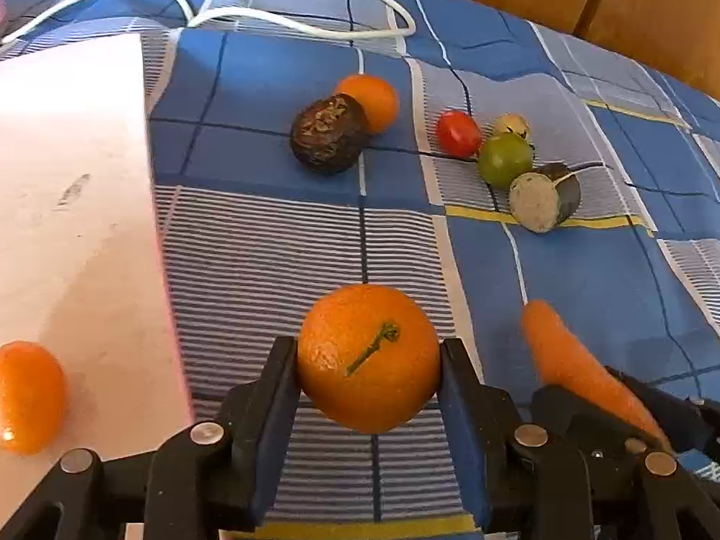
Prompt: If a ripple spread out evenly in all directions from the camera, which object would it pass second, the dark wrinkled fruit at column 332, row 131 or the orange at column 368, row 346?
Response: the dark wrinkled fruit

Prompt: Which way should the green fruit at column 504, row 157 be pushed to move it toward the middle of the photo, right or left?
Response: left

Prompt: If the dark wrinkled fruit at column 332, row 131 were pushed straight toward the green fruit at column 504, row 157, which way would it move from the camera's view, right or left?
Response: right

Prompt: After the red tomato at column 460, row 138 and the dark wrinkled fruit at column 332, row 131 trade places, the red tomato at column 460, row 138 ends up on which side of where it started in the image, right or left?
Response: left

Prompt: If the camera faces along -z, as in OpenGL, which would have the larger z coordinate, the dark wrinkled fruit at column 332, row 131 or the orange at column 368, row 346?
Response: the orange

Prompt: With pixel rows counted downward from the top edge, which has the smaller row number, the red tomato at column 460, row 138 or the orange at column 368, row 346?
Response: the red tomato

